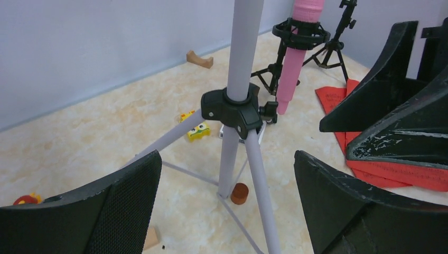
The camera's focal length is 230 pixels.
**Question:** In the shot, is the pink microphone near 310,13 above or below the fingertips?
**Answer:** above

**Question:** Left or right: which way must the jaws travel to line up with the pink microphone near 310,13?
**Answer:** right

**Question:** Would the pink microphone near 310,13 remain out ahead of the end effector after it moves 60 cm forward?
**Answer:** no

